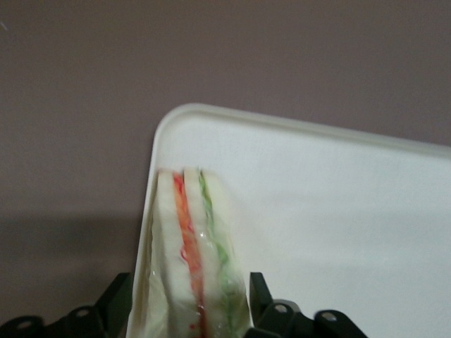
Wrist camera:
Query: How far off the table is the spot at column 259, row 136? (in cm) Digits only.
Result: 0.0
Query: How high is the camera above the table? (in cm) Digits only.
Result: 23.5
